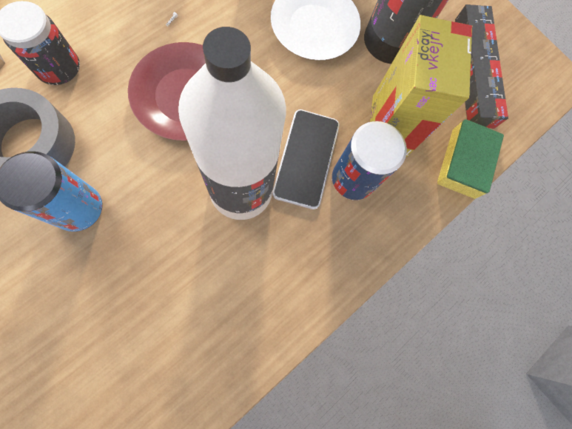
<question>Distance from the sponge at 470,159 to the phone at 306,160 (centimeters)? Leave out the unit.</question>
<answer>23.4</answer>
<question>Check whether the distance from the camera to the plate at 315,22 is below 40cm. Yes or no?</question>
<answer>no</answer>
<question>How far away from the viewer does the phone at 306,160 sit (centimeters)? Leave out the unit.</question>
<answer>55.3</answer>
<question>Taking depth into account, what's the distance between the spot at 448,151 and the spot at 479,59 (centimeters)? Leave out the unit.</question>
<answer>15.3</answer>
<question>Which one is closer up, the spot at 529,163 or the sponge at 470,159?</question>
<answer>sponge at 470,159</answer>
